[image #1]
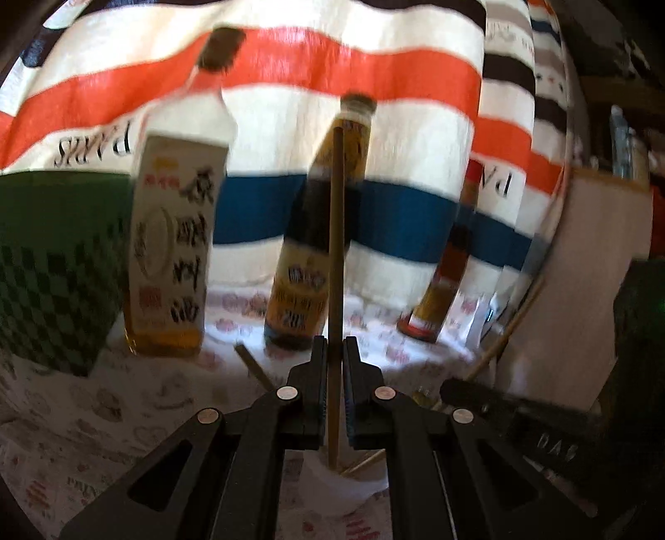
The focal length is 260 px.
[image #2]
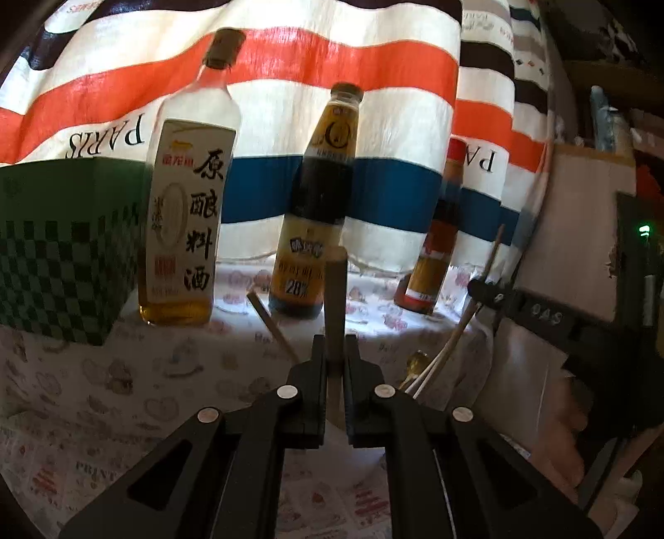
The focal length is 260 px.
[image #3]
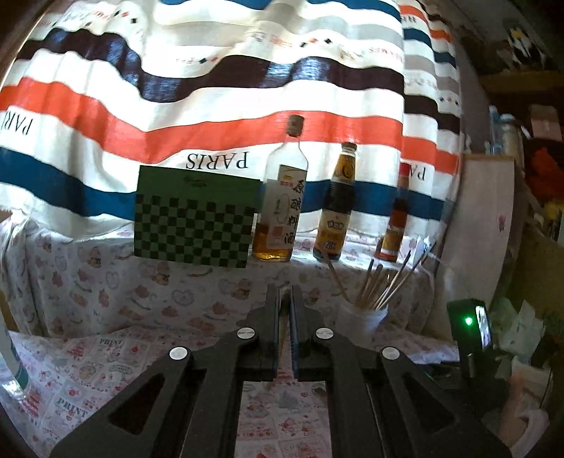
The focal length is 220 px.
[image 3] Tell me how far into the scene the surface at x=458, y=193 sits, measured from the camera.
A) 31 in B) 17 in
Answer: B
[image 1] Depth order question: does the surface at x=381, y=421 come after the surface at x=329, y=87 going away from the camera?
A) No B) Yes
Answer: A
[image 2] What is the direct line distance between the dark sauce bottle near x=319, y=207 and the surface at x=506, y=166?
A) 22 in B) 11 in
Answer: B
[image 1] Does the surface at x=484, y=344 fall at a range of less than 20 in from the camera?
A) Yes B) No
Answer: A
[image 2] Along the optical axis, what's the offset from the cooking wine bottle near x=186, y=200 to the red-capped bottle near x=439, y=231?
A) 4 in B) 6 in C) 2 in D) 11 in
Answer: B
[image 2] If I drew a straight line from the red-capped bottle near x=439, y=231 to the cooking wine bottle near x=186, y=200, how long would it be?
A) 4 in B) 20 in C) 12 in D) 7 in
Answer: C
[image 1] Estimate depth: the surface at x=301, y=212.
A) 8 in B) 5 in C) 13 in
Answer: A
